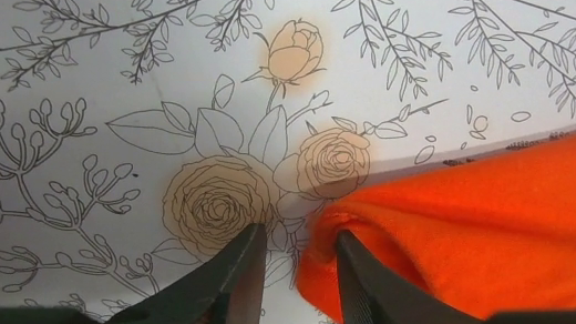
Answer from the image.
Is the gripper currently to the right of the cloth at (552, 225), so that it must move left? Yes or no? no
What's the along-axis gap between the gripper tips and the cloth at (552, 225)? 0.010 m
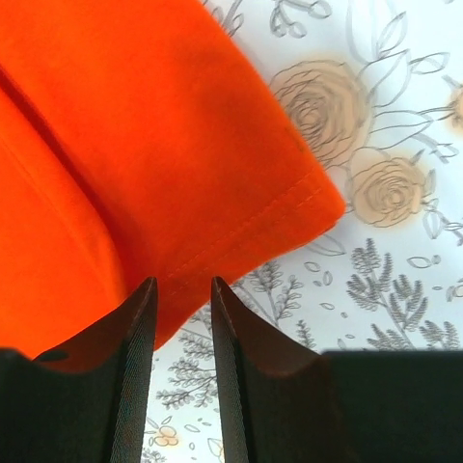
Is the gripper currently to the right of the bright orange-red t-shirt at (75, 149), so that it must move left? Yes or no? yes
What's the along-axis gap between the gripper tips and the bright orange-red t-shirt? 0.032 m
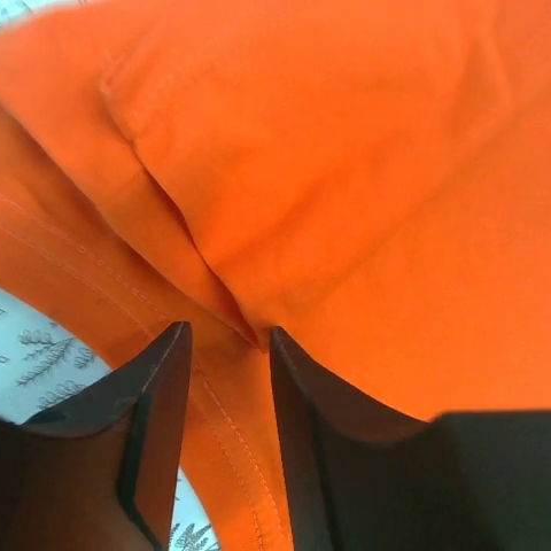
Is the gripper currently to the right of the cloth at (366, 177), so that it must move left? Yes or no? no
What's the along-axis gap between the gripper tips and the cloth at (366, 177)? 0.039 m
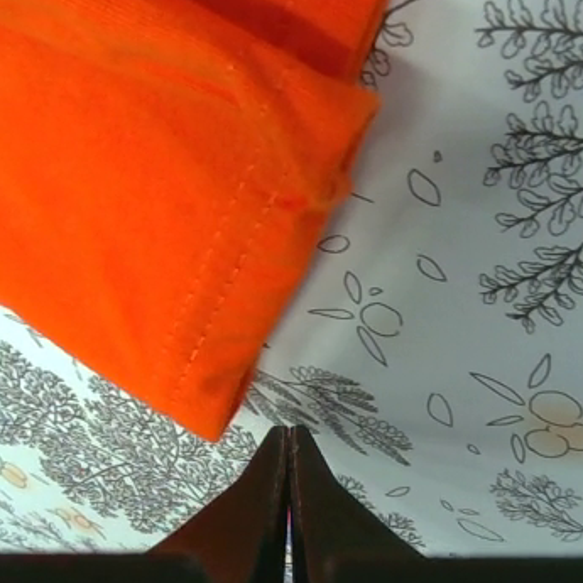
Is the gripper currently to the right of the cloth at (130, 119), so that it must move left? Yes or no? yes
What's the along-axis gap between the gripper tips and the cloth? 0.023 m
